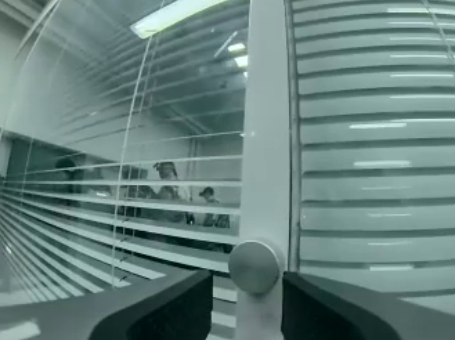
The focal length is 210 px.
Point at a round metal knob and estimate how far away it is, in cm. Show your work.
Location: (253, 266)
Edge pixels: (228, 268), (280, 268)
Size in pixels = 280 - 228 = 52 px
Real size ≈ 2.9 cm
Distance = focal length · real size / size in pixels = 210 · 2.9 / 52 = 11.7 cm
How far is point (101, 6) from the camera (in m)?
0.39
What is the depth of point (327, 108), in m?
0.16
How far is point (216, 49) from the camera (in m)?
0.21
